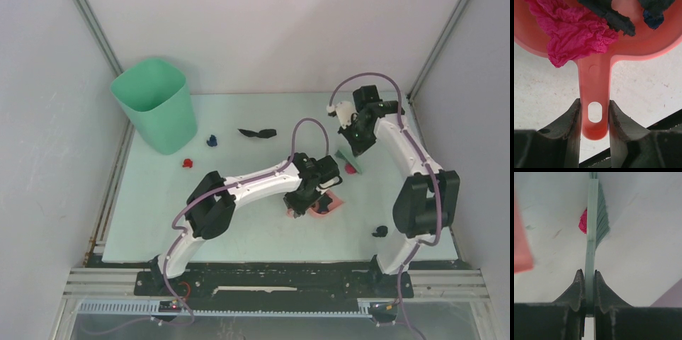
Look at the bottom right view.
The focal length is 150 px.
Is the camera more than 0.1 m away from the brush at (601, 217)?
Yes
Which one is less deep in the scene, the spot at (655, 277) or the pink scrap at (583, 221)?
pink scrap at (583, 221)
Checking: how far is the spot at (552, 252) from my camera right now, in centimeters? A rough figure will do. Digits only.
28
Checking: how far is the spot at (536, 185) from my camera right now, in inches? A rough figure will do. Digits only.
8
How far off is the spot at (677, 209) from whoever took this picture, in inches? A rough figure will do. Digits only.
11
